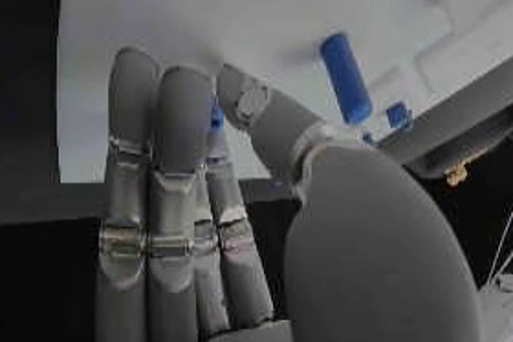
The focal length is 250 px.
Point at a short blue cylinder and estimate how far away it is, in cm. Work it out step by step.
Position in the image: (341, 64)
Endpoints: (332, 35), (361, 121)
Apparent span = sqrt((361 - 332)^2 + (121 - 35)^2) = 91 px
Real span: about 4.3 cm
Depth = focal length * real span / apparent span = 250 * 4.3 / 91 = 11.8 cm
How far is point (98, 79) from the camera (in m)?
0.103
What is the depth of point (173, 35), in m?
0.103
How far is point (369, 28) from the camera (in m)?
0.137
